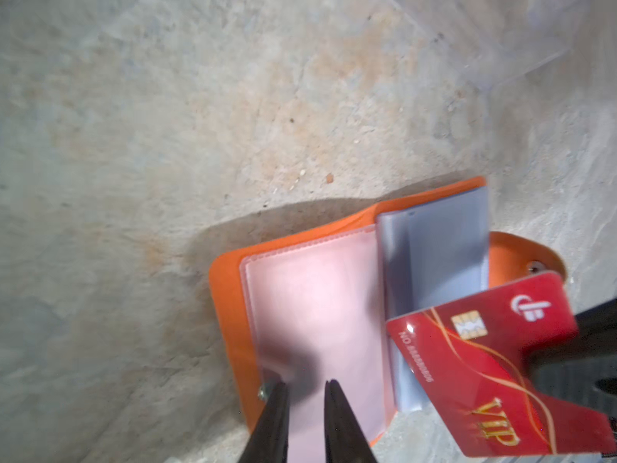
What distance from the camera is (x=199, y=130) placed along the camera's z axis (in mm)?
84

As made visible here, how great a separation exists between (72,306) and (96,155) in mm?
41

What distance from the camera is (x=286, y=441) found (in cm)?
7.6

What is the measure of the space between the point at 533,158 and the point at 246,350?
0.20 metres

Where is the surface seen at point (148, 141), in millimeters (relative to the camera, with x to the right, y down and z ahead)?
(-48, -25, 78)

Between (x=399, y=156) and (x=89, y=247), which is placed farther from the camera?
(x=399, y=156)

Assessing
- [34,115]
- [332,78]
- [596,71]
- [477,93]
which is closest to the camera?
[34,115]

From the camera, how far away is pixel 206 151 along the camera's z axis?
8.5 centimetres

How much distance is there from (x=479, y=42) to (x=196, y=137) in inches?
5.76

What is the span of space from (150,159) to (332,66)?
0.07 meters

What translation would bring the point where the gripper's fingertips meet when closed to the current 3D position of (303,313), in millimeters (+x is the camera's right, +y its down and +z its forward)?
(0, -27, 6)

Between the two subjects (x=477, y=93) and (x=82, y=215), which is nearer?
(x=82, y=215)

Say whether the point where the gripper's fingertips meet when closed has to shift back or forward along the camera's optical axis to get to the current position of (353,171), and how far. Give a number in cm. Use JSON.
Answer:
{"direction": "forward", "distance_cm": 2.0}

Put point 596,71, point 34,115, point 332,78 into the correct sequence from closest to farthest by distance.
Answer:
1. point 34,115
2. point 332,78
3. point 596,71

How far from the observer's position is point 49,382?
0.235ft

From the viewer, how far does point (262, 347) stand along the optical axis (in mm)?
92

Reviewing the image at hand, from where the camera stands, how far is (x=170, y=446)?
0.09 m

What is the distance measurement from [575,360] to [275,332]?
9.7cm

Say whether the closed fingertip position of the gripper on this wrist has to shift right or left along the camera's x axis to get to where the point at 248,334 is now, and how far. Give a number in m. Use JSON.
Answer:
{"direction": "left", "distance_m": 0.019}

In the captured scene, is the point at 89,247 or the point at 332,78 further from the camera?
the point at 332,78

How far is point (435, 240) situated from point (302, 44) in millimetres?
93

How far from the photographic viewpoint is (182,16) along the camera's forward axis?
7.9cm

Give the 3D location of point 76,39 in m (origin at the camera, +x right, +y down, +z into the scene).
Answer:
(-0.060, -0.047, 0.069)

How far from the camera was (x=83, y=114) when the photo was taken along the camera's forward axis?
7.1 cm

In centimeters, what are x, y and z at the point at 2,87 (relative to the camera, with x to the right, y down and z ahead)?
(-7.5, -3.3, 6.4)

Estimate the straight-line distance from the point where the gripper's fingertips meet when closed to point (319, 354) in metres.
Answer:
0.02

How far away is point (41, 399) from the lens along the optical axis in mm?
71
